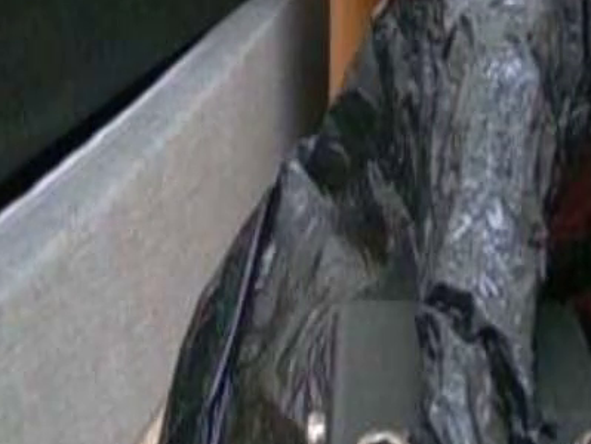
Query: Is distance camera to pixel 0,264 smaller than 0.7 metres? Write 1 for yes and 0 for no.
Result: 1
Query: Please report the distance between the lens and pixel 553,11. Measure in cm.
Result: 11.2
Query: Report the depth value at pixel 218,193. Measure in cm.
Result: 67.3
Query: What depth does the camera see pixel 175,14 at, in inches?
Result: 24.7
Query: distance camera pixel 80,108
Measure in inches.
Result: 20.4
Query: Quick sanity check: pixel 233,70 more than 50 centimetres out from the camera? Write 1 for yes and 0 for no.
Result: 1
